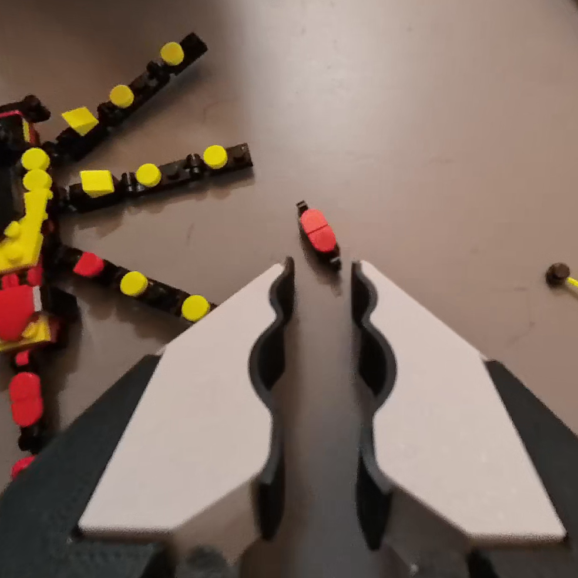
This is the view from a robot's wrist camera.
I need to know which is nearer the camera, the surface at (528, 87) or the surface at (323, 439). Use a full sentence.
The nearer to the camera, of the surface at (528, 87) and the surface at (323, 439), is the surface at (323, 439).
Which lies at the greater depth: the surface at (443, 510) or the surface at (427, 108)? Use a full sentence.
Seen from the camera, of the surface at (443, 510) and the surface at (427, 108) the further one is the surface at (427, 108).
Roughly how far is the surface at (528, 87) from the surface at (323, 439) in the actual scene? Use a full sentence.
The straight-line distance between the surface at (528, 87) and the surface at (323, 439) is 148 mm.
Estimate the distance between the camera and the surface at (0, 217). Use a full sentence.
The surface at (0, 217) sits 155 mm from the camera.
